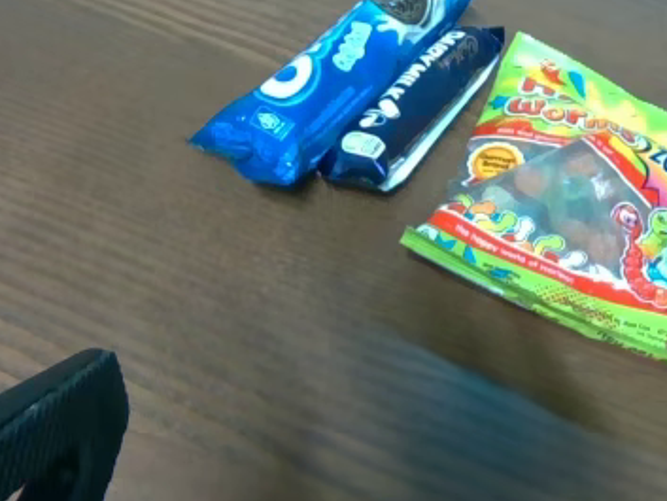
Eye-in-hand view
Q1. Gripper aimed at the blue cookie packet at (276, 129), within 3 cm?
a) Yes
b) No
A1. b

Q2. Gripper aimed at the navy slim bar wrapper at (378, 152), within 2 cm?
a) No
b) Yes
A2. a

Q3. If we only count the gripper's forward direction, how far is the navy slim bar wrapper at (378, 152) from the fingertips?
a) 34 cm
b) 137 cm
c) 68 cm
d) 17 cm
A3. d

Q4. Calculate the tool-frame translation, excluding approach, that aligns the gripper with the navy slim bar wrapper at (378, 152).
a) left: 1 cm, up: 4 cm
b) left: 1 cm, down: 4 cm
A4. b

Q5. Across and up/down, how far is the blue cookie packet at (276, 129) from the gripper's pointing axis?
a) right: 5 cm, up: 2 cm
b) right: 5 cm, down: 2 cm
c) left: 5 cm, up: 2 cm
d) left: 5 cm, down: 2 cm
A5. d

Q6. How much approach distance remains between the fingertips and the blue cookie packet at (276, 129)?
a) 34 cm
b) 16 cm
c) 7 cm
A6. b

